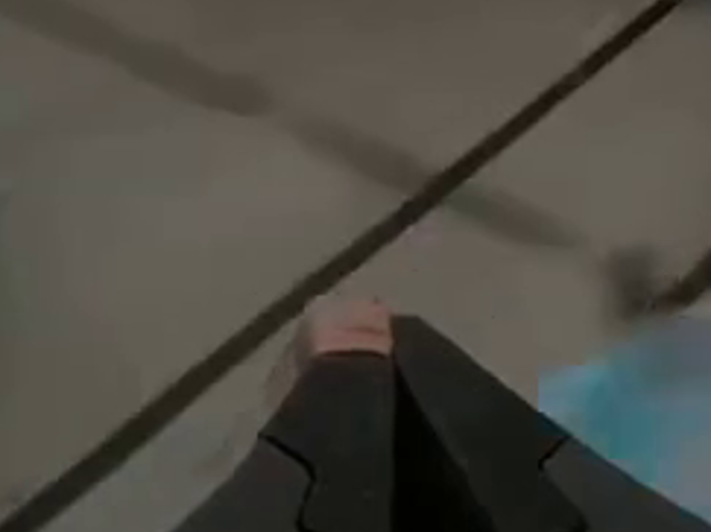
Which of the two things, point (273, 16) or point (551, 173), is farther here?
point (273, 16)

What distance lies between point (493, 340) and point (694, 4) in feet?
5.327

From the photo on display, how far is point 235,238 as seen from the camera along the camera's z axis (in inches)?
93.88

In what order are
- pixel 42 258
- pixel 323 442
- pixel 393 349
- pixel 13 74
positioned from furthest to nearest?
pixel 13 74, pixel 42 258, pixel 393 349, pixel 323 442

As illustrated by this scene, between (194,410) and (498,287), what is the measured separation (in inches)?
28.84

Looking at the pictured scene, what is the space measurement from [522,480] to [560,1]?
325.1 centimetres

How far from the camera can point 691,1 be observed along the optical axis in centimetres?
307.7

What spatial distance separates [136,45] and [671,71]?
173.0 centimetres

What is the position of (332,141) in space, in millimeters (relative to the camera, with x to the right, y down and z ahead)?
(-70, -353, 2654)

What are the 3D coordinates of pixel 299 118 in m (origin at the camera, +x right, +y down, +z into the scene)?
(-0.167, -0.436, 2.755)

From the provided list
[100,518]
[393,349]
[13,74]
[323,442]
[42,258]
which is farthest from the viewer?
[13,74]

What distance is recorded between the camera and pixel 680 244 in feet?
7.341

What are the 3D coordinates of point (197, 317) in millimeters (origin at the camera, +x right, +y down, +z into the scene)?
(-368, 115, 2187)

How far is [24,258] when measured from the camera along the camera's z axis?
7.844ft

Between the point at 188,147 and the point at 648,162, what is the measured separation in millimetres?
1257

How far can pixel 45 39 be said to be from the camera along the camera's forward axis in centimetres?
327.0

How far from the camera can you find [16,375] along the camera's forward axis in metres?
2.086

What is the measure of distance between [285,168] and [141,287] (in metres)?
0.551

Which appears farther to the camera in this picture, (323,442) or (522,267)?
(522,267)

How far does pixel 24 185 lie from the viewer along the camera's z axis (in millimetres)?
2623

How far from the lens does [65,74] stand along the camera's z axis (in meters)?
3.074

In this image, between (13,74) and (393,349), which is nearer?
(393,349)

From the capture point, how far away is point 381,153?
8.514 feet
